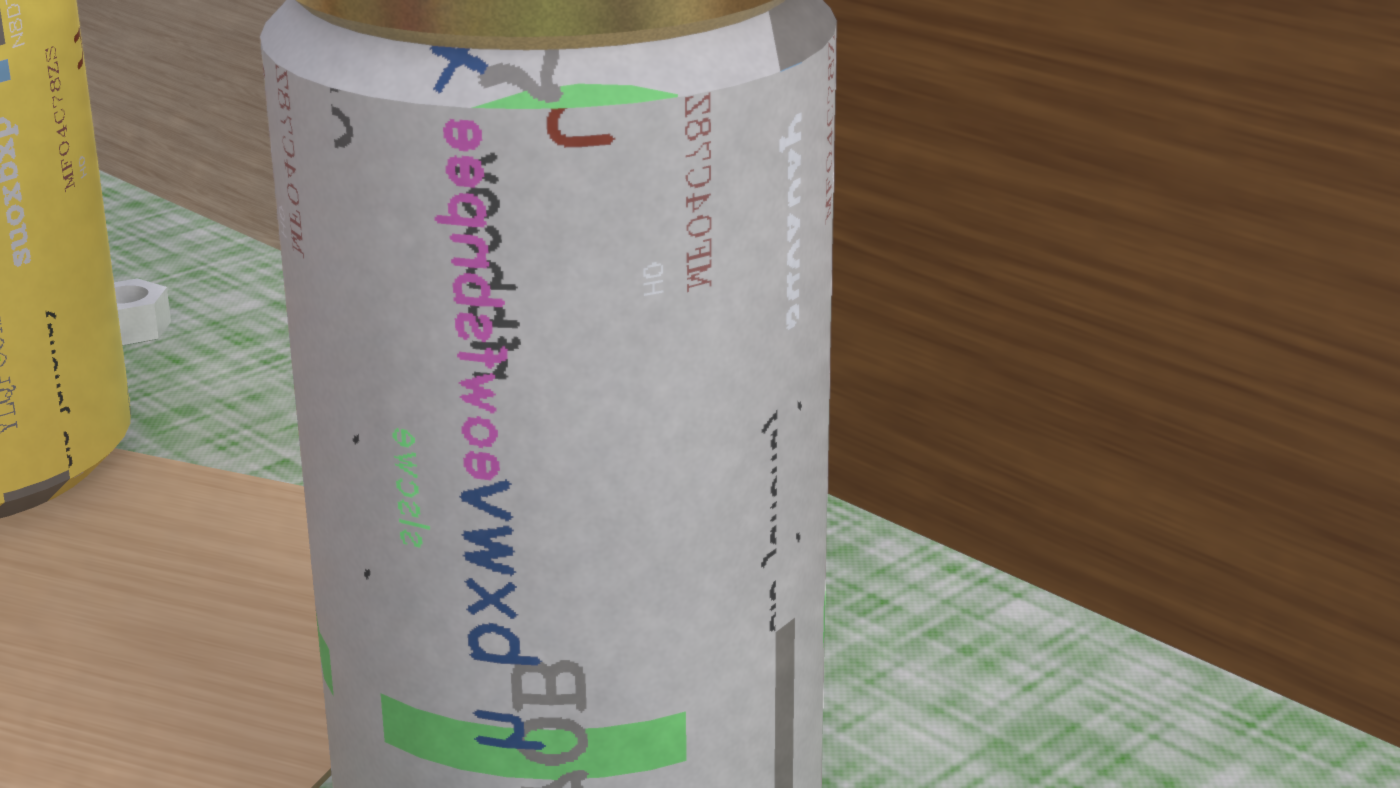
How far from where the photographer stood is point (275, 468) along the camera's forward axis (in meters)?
0.410

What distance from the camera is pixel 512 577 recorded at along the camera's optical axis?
251mm

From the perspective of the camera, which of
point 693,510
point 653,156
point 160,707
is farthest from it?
point 160,707

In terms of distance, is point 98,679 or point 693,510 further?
point 98,679

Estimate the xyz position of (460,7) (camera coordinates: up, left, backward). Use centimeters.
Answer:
(4.0, 2.5, -22.6)

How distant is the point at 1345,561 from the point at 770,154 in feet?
1.510

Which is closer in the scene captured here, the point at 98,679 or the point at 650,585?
the point at 650,585

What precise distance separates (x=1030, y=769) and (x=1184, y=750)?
24mm

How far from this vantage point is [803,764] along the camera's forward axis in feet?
0.937

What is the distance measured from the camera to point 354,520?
0.850ft

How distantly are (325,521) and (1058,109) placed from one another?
456mm

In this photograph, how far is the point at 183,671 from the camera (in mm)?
343

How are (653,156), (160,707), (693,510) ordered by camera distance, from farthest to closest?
(160,707) > (693,510) > (653,156)

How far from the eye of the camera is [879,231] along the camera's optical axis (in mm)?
753

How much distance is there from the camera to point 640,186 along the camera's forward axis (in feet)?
0.763

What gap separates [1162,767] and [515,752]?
10.8cm

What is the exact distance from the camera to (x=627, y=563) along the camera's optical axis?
0.252 meters

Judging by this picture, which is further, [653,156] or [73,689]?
[73,689]

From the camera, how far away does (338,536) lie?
0.263 metres

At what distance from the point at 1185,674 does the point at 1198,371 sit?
34.3 cm

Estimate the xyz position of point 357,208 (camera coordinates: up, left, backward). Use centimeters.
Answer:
(2.1, 3.8, -23.9)

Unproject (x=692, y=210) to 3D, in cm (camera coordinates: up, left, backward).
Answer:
(2.0, 0.1, -23.6)
